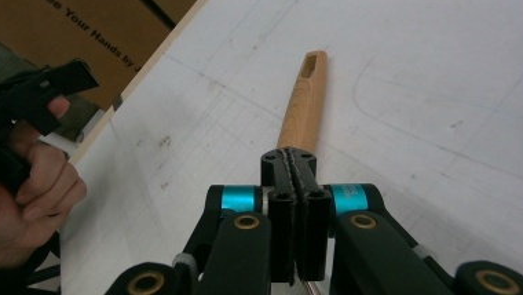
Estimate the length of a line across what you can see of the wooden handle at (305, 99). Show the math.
True size ≈ 2.2 cm
Edge pixels: (290, 96), (324, 104)
Size in pixels = √((324 - 290)² + (104 - 96)²) = 35 px
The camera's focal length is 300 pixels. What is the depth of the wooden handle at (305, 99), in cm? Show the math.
Distance from the camera = focal length × true size / size in pixels = 300 × 2.2 / 35 = 18.9 cm
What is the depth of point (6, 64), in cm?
213.8
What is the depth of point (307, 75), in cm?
20.1
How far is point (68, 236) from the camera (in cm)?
33.1
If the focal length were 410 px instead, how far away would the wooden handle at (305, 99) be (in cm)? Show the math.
Distance from the camera = focal length × true size / size in pixels = 410 × 2.2 / 35 = 25.8 cm
